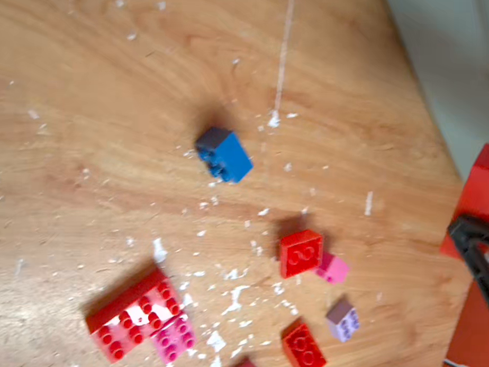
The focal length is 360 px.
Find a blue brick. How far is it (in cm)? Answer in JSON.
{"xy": [218, 145], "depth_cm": 24.8}
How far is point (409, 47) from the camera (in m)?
0.36
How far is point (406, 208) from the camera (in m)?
0.46
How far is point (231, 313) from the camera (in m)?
0.34
